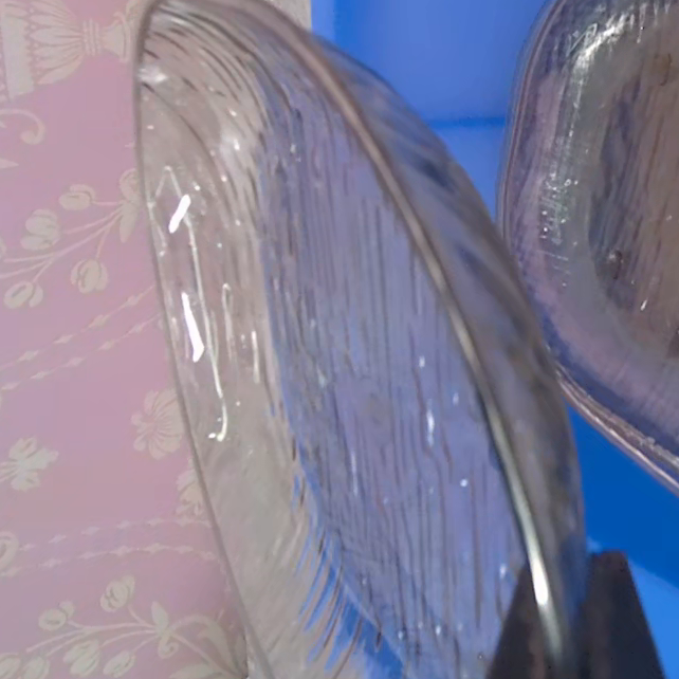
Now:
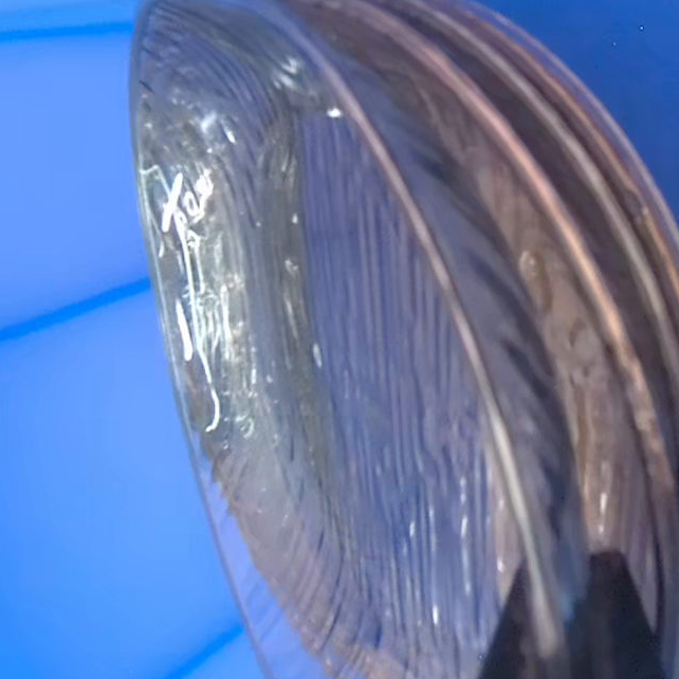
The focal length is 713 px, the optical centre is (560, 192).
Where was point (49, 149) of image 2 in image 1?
[464, 12]
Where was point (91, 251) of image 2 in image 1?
[467, 90]
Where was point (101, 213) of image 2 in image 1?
[477, 66]
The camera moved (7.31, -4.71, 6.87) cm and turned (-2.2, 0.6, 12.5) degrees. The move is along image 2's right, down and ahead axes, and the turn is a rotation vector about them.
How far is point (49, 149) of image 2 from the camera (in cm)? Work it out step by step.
Match in image 1: (464, 12)
Lens distortion: small, but non-square pixels can throw off triangulation
Estimated depth ≈ 16.7 cm
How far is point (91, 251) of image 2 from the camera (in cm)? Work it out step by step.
Match in image 1: (467, 90)
Lens distortion: small, but non-square pixels can throw off triangulation
Estimated depth ≈ 17.4 cm
